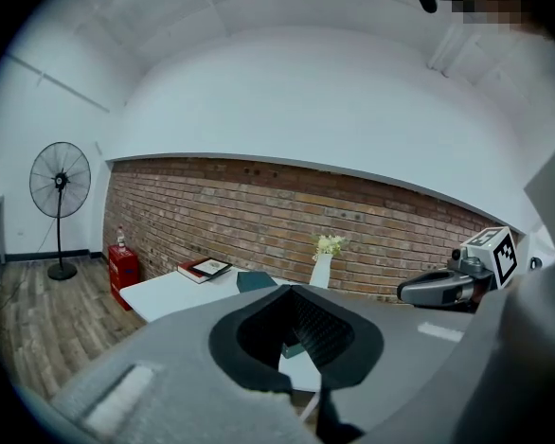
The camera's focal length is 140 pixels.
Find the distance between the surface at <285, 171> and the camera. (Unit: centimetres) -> Approx. 84.8 cm.
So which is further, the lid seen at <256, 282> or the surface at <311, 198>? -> The surface at <311, 198>.
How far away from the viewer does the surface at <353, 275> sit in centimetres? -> Approx. 75.8 cm.
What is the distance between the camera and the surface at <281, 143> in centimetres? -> Approx. 71.1 cm.
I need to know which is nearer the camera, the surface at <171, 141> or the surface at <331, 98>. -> The surface at <331, 98>.
